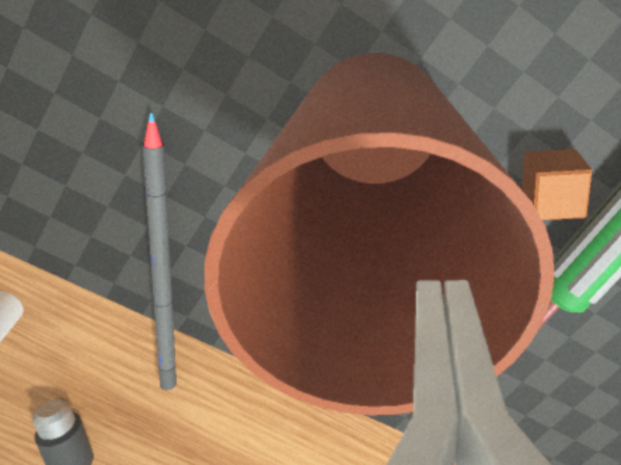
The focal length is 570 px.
lateral delta fingertips to the cup seen at column 370, row 241
Left 1.6 centimeters.
Work out how far the gripper fingertips are from the plug seen at column 62, row 441.
1) 45.2 centimeters 2) 24.9 centimeters
2
I need to line up with the point at column 274, row 398. How far sideways?
1) right 6.8 centimeters 2) left 6.8 centimeters
2
Looking at the image, how far left or right of the fingertips is the pen seen at column 160, row 254?
1) right 10.5 centimeters 2) left 10.5 centimeters
2
